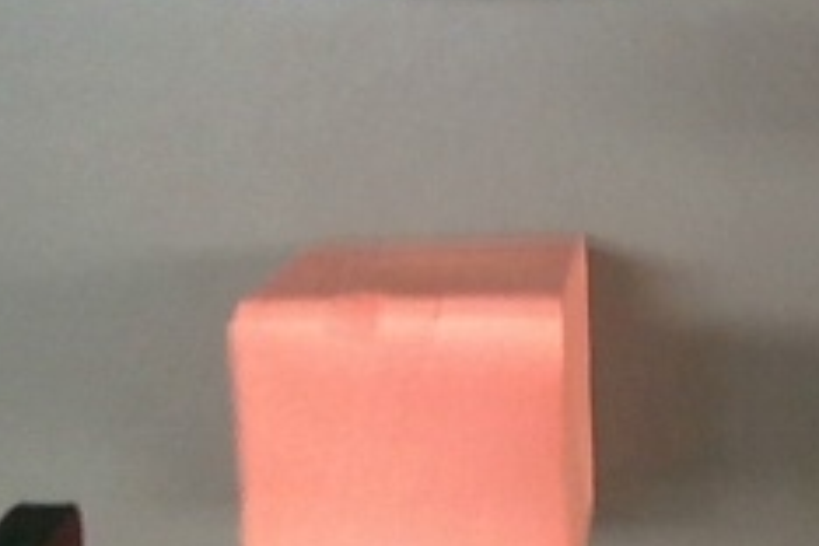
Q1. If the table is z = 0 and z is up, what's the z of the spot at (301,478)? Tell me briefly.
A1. Its height is 5.8 centimetres.

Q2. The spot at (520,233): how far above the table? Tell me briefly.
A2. Its height is 0.0 centimetres.

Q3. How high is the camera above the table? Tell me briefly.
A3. The camera is at 29.2 centimetres.

